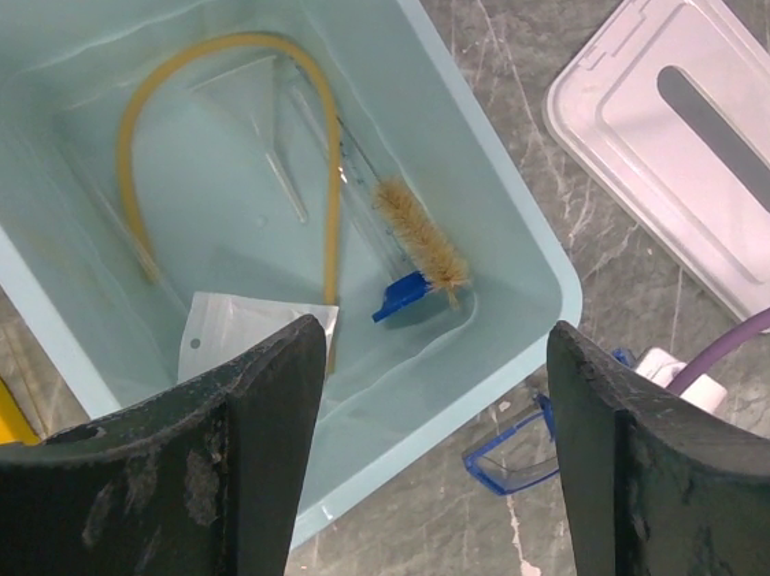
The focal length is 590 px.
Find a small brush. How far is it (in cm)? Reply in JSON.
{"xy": [433, 255], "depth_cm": 36.5}
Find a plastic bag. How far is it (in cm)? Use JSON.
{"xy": [232, 322], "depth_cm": 33.8}
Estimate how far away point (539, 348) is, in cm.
28.9
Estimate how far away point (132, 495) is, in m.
0.062
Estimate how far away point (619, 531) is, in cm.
8.2
